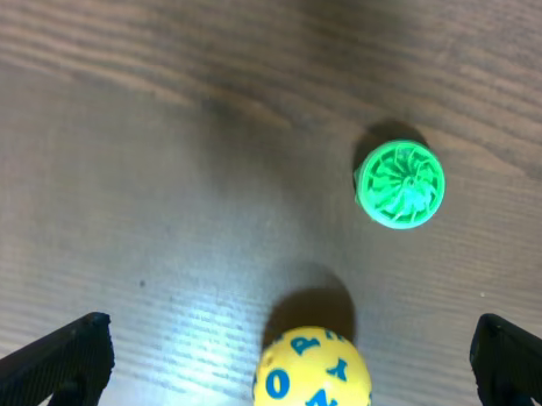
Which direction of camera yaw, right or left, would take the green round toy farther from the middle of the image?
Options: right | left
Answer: left
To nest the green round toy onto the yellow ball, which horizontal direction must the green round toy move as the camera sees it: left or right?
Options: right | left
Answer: left
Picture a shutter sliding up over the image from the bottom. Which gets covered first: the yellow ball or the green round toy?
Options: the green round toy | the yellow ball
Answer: the yellow ball
